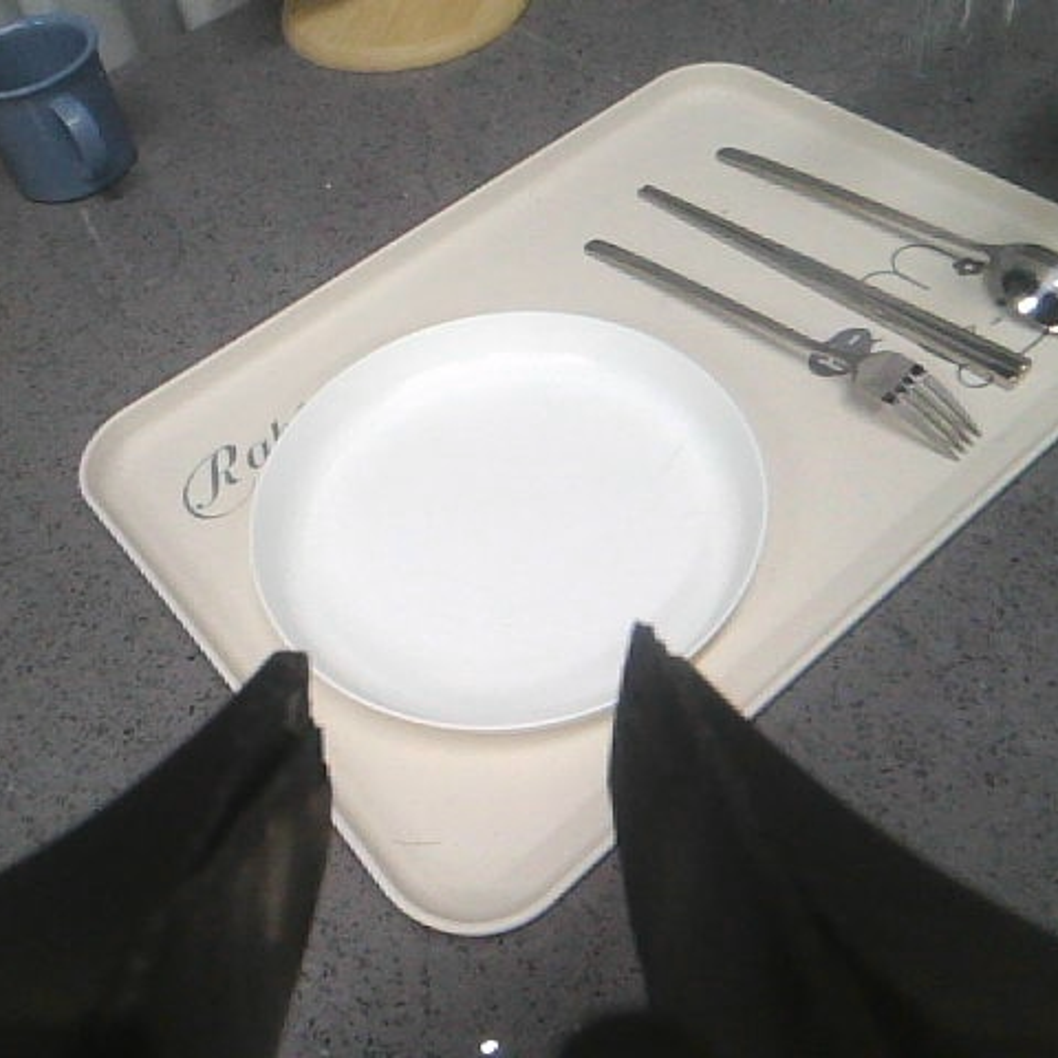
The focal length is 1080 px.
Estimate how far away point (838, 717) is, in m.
0.336
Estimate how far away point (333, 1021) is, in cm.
30.2
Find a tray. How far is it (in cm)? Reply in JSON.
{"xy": [472, 827], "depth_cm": 33.0}
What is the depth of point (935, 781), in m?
0.320
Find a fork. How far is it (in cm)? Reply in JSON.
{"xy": [884, 375], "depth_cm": 41.3}
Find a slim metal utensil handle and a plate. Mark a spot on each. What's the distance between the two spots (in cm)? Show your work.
Slim metal utensil handle: at (940, 336), depth ≈ 42.4 cm
Plate: at (516, 486), depth ≈ 40.6 cm
Difference across the image ≈ 17.6 cm
Depth difference = 42.4 - 40.6 = 1.8 cm
Distance = √(difference across the image² + depth difference²) = √(17.6² + 1.8²) = 17.7 cm
